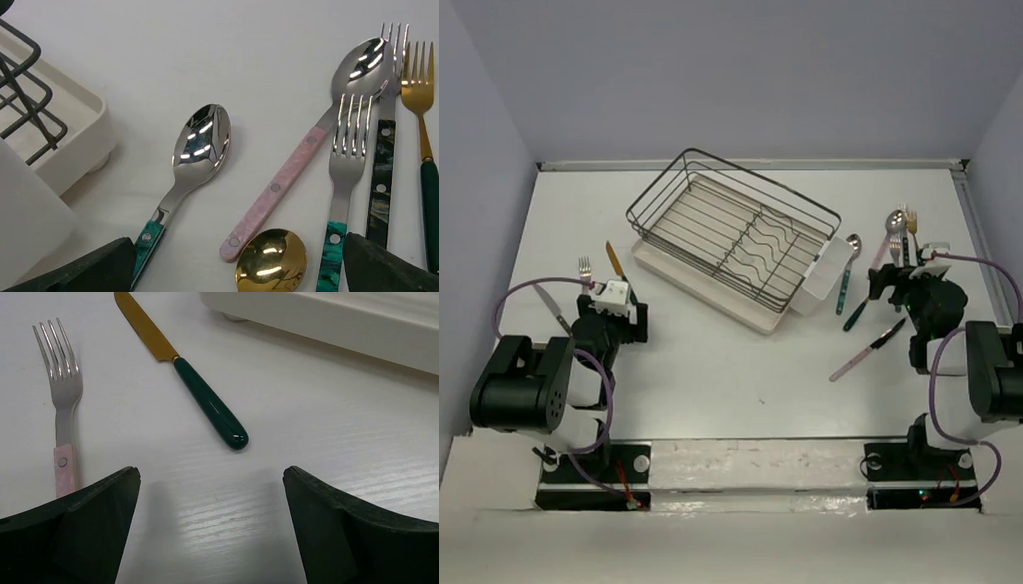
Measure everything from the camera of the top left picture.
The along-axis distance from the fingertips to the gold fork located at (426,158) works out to 94 millimeters.
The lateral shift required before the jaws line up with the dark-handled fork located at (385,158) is 96 millimeters right.
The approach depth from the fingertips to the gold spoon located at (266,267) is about 19 millimeters.
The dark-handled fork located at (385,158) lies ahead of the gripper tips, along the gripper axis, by 96 millimeters.
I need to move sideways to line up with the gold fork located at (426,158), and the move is 123 millimeters right.
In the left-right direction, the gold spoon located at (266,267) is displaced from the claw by 14 millimeters right.
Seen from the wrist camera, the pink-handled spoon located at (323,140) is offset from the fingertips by 59 millimeters right.
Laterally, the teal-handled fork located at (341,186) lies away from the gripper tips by 66 millimeters right.
